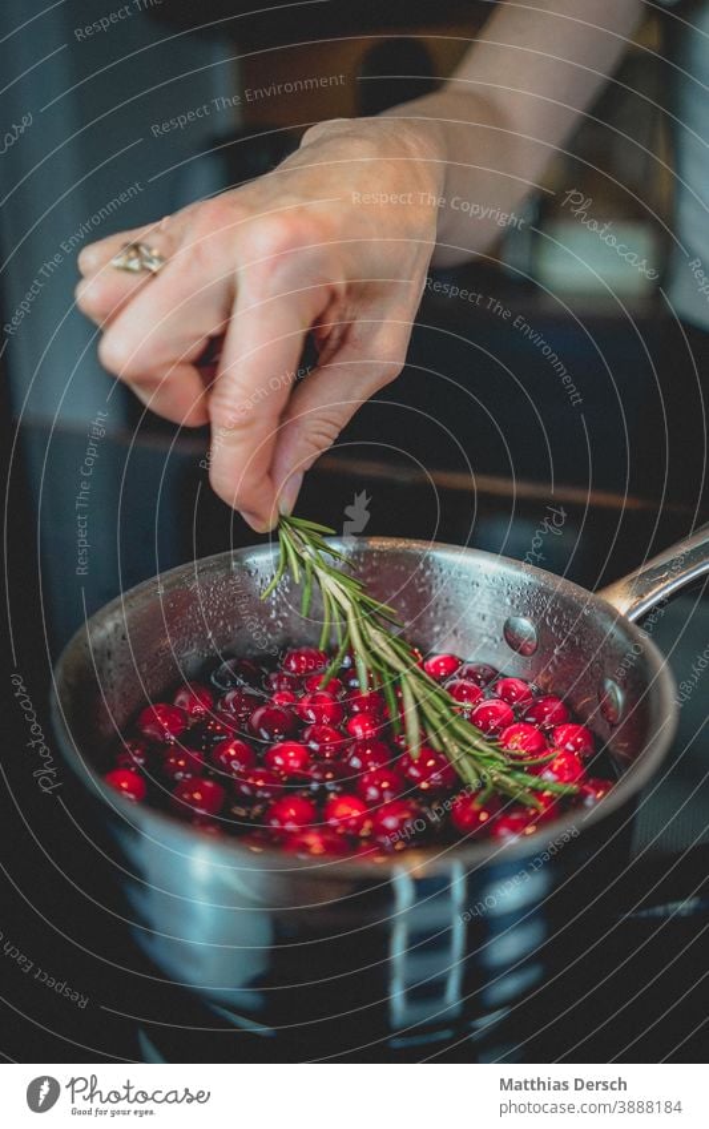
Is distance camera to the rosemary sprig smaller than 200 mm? nope
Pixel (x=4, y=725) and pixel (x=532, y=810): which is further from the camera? pixel (x=4, y=725)
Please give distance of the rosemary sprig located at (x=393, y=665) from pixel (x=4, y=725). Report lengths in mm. around 128 mm
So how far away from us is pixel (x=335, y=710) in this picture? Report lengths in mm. around 442 mm
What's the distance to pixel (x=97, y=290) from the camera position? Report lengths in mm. around 390 mm
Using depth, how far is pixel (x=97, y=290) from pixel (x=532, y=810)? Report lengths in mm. around 179 mm
